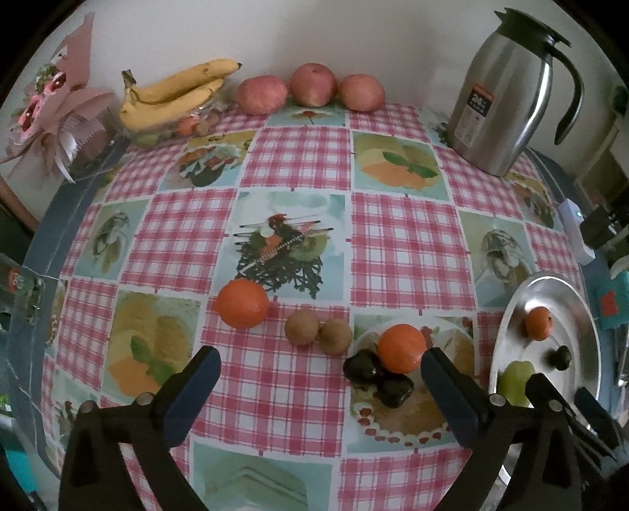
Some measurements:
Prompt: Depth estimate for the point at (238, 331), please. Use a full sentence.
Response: From where the picture was taken, the point at (238, 331) is about 18.5 cm away.

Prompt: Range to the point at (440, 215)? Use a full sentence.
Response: The z-distance from the camera to the point at (440, 215) is 23.1 cm.

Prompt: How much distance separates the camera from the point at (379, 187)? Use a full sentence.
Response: From the lens, the point at (379, 187) is about 24.3 cm away.

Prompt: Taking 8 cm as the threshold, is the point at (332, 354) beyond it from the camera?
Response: Yes.

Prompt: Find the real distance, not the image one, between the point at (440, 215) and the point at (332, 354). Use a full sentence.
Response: The 3D distance between the point at (440, 215) and the point at (332, 354) comes to 18.2 cm.

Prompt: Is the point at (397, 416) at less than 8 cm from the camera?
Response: No.

